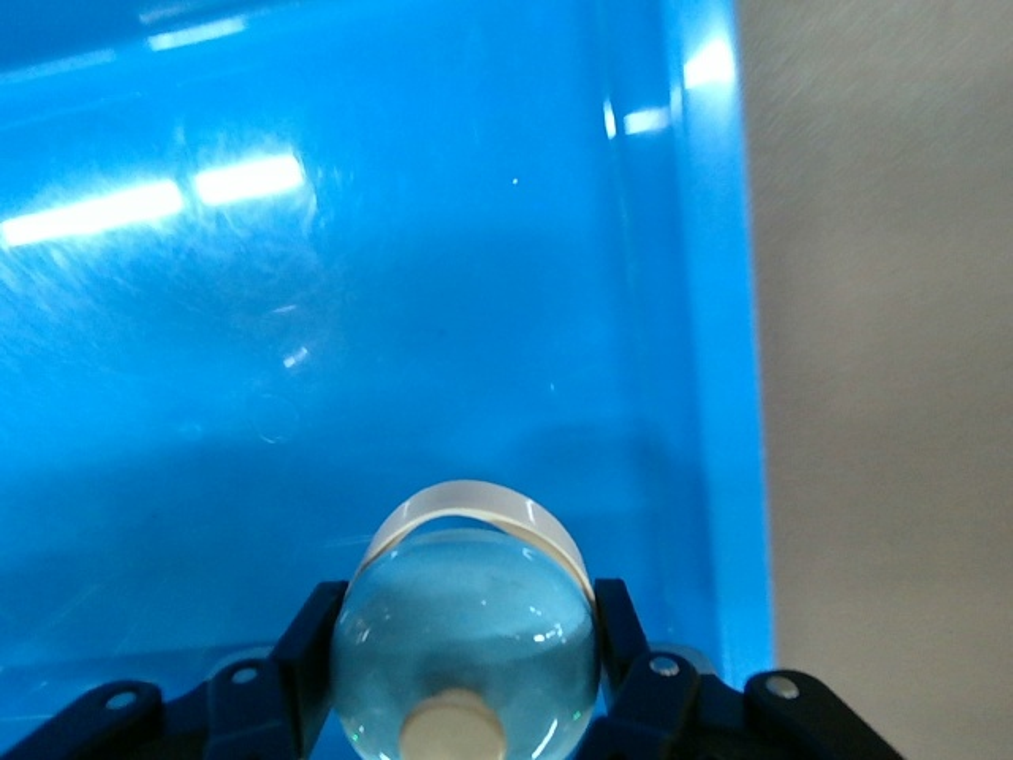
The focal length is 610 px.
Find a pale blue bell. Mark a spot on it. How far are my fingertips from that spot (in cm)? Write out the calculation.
Where the fingertips would meet: at (469, 605), depth ~ 16.4 cm
Pale blue bell: at (477, 635), depth ~ 12.1 cm
Forward = object depth - fingertip depth = 12.1 - 16.4 = -4.3 cm
Right of the fingertips ~ 0.4 cm
Down from the fingertips ~ -1.0 cm
Total distance = sqrt(forward**2 + right**2 + down**2) = sqrt((-4.3)**2 + 0.4**2 + (-1.0)**2) = 4.4 cm
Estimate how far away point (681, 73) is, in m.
0.126
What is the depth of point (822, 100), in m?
0.154
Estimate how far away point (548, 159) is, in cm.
16.0
